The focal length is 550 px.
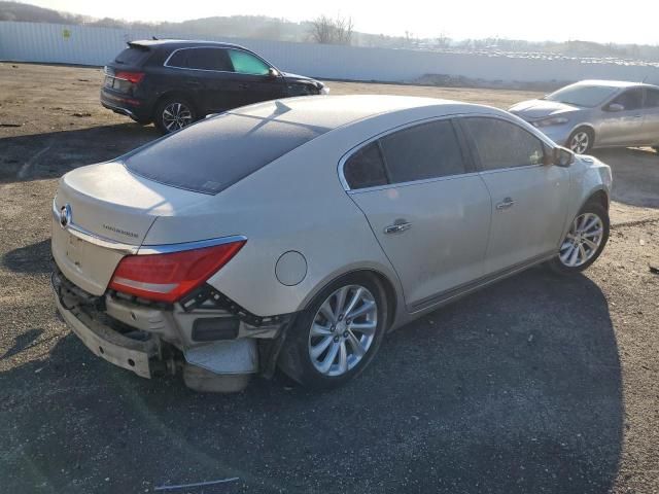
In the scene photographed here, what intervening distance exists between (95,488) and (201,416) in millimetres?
661

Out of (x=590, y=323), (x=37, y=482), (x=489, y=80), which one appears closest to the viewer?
(x=37, y=482)

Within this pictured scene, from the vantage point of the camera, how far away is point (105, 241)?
268 centimetres

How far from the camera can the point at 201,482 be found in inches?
102

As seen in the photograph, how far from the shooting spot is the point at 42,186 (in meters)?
7.12

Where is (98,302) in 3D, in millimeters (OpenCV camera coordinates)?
(-1165, 278, 2793)

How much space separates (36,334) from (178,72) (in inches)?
313

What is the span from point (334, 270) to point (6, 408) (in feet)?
6.32

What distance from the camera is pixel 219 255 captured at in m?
2.58

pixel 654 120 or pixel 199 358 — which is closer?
pixel 199 358

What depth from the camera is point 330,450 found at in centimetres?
284

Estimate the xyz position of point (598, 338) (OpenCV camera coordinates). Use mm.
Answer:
(1986, 672, 4086)

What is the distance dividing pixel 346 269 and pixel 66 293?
5.09ft

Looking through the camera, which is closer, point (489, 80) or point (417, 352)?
point (417, 352)

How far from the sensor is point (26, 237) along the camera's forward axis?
5363 mm

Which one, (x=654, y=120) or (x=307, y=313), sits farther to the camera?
(x=654, y=120)

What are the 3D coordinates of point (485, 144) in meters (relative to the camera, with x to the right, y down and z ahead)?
(1.14, -0.75, 4.04)

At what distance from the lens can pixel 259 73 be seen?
37.6ft

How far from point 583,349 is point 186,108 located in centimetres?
895

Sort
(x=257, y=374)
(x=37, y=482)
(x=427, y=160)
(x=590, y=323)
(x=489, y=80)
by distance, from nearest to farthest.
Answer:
(x=37, y=482) → (x=257, y=374) → (x=427, y=160) → (x=590, y=323) → (x=489, y=80)

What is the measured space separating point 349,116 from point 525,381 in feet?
6.60

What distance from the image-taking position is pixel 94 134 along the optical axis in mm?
10742

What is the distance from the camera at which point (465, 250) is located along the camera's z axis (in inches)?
149
